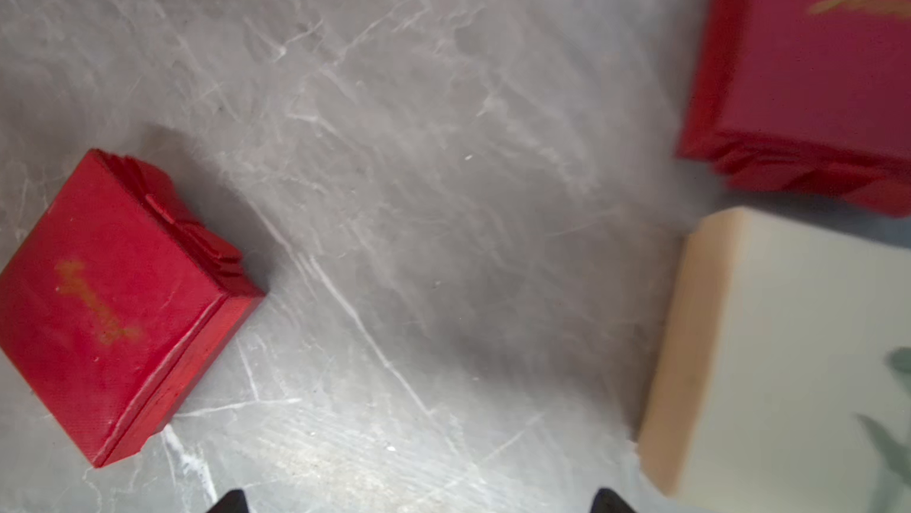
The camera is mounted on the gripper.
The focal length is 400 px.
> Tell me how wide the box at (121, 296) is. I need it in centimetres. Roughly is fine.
9 centimetres
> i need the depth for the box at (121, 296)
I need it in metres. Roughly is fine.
0.16 metres
